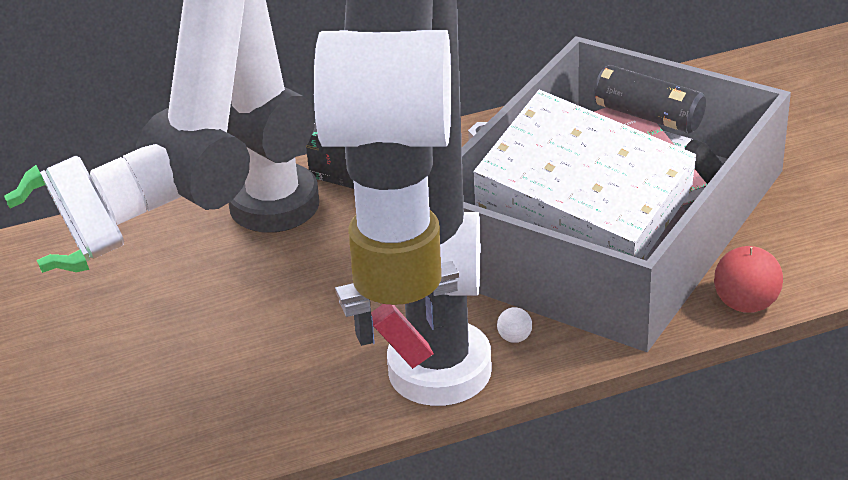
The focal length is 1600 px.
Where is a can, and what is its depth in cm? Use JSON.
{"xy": [650, 98], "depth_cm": 198.2}
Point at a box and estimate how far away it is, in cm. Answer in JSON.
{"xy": [585, 176], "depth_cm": 183.9}
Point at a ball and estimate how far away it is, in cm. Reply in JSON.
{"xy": [514, 325], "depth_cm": 179.1}
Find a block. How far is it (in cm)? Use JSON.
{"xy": [401, 335], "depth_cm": 133.4}
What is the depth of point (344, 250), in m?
1.97
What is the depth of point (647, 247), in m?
1.83
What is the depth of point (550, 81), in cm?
206.4
